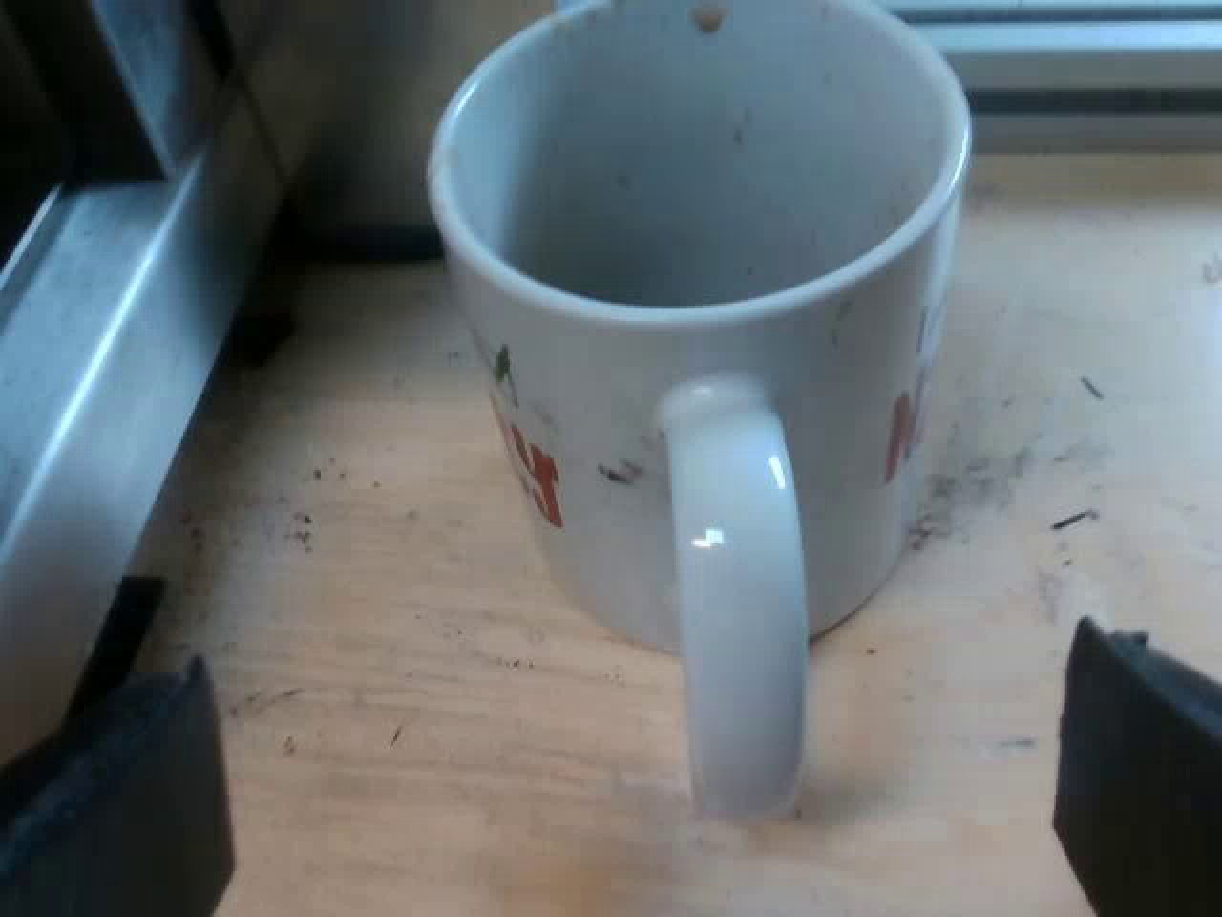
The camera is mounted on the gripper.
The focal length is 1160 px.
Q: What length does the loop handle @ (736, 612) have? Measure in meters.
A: 0.07 m.
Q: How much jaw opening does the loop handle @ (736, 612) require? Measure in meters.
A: 0.02 m.
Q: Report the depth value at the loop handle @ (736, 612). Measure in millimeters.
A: 156 mm.
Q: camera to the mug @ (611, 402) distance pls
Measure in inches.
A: 7 in.
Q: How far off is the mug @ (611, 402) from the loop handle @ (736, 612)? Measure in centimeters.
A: 4 cm.
